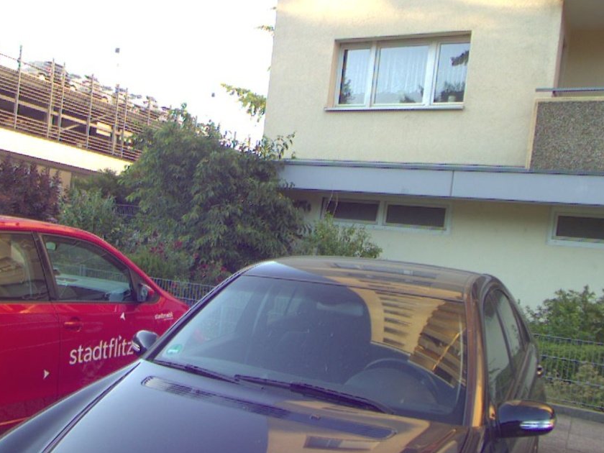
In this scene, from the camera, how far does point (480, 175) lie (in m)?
11.8

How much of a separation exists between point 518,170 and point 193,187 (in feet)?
17.3

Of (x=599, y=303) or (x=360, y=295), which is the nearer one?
(x=360, y=295)

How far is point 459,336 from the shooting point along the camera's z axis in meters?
3.77

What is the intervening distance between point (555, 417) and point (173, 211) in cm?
1048

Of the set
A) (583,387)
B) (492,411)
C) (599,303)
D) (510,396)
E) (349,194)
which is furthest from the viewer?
(349,194)

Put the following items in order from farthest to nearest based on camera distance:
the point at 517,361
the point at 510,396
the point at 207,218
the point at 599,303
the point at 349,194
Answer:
1. the point at 349,194
2. the point at 207,218
3. the point at 599,303
4. the point at 517,361
5. the point at 510,396

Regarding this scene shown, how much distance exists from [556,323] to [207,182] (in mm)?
6086

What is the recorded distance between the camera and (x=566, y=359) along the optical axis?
8793 millimetres

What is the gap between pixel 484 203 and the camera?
40.9ft

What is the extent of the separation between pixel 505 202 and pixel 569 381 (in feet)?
12.6

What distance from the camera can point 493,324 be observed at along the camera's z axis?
11.3ft

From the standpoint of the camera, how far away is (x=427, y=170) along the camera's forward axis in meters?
12.1

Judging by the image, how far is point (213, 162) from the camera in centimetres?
1238

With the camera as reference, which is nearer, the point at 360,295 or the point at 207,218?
the point at 360,295

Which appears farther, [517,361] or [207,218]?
[207,218]

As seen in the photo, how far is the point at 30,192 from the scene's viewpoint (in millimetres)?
13055

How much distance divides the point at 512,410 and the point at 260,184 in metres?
10.7

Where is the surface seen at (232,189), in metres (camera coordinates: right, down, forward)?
(-1.25, -0.62, 12.54)

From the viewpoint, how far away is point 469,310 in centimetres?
331

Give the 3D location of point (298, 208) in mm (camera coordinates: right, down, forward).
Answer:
(-114, -326, 13429)

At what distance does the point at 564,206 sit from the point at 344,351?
8656 millimetres

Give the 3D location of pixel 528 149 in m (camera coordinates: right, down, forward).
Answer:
(3.51, -1.15, 12.19)
